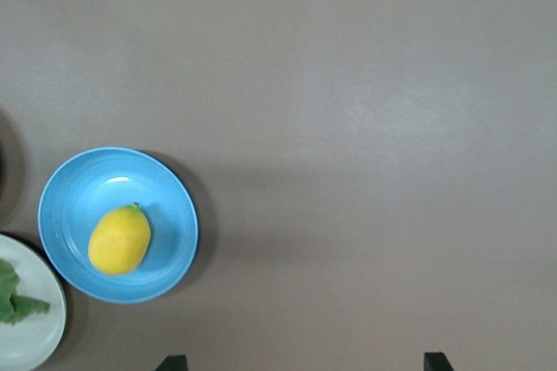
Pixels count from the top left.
If this image were displayed mirrored, would the blue plate at x=105, y=179 show up on the left or right half? Right
Would the lemon appear on the right or left if this photo were shown unmirrored? Left
If the gripper sweeps from the far right of the camera view to the far left, does it pass the lemon after or before passing its current position? After
